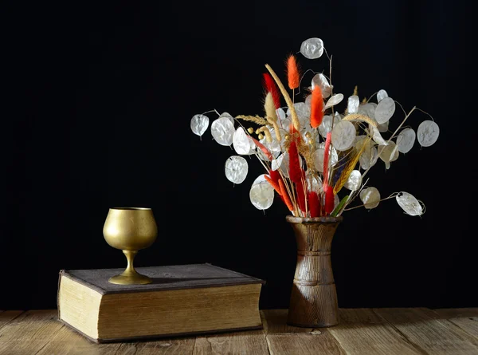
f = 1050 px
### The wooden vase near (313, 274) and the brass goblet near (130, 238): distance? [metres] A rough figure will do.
0.30 metres

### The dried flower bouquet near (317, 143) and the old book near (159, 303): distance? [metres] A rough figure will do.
0.37 metres

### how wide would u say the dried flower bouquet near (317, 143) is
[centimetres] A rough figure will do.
38 centimetres

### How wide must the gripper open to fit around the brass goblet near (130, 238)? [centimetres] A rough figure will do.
8 centimetres

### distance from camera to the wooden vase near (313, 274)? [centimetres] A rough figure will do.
167 centimetres

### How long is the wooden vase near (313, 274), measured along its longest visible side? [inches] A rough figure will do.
7 inches

